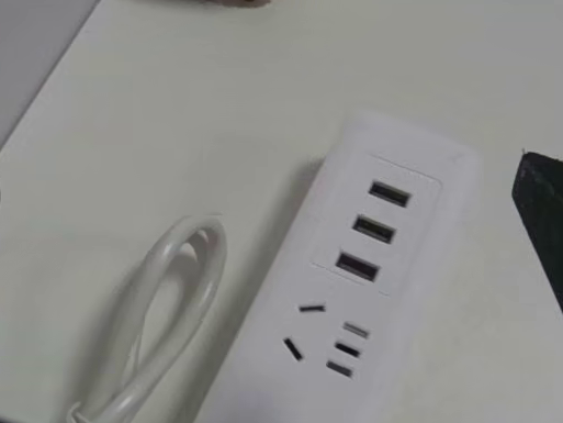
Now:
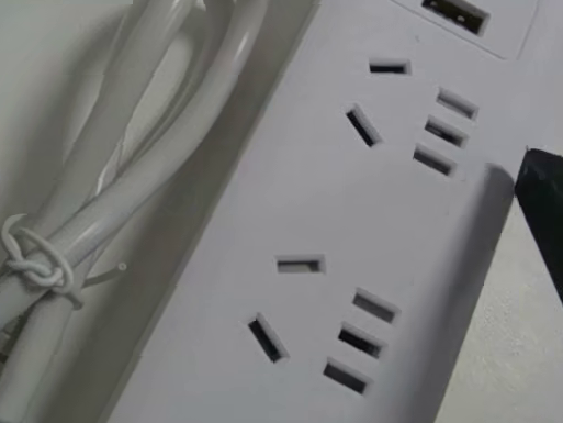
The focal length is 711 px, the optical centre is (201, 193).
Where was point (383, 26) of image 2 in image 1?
[308, 282]
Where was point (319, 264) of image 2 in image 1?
out of view
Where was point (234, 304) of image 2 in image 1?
out of view
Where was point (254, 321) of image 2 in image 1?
out of view
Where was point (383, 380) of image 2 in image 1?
out of view
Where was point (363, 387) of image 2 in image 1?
out of view
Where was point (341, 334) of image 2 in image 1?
out of view
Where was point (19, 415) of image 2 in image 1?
out of view
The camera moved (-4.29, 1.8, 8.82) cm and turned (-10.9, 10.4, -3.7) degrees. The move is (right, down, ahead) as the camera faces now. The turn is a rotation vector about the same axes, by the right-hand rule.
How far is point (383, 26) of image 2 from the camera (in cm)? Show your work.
Match in image 1: (308, 282)
Lens distortion: small
With the camera's turn undone = (308, 282) rotated by (10.9, -10.4, 3.7) degrees = (176, 148)
Parallax in x = 176 − 383 = -207 px
Pixels from centre = 176 − 201 = -25 px
Depth = (focal length × move right − pixels from centre × move ahead) / parallax = (711 × (-4.29) − (-25) × 8.82) / (-207) = (-3050.19 − (-220.5)) / (-207) = -2829.69 / (-207) = 13.7 cm
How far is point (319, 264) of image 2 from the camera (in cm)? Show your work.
Match in image 1: out of view, so can't triangulate
Estimated depth ≈ 12.1 cm
